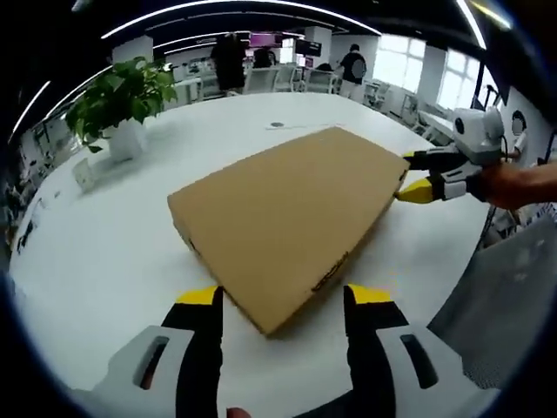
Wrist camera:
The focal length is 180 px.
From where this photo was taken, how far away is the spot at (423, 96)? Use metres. approx. 3.098 m
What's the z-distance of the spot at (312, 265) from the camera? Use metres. approx. 0.121 m
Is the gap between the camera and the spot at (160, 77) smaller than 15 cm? no
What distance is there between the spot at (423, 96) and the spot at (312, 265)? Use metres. approx. 5.511 m
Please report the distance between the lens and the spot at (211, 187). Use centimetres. approx. 15.9 cm
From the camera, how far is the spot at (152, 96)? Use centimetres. approx. 33.7 cm
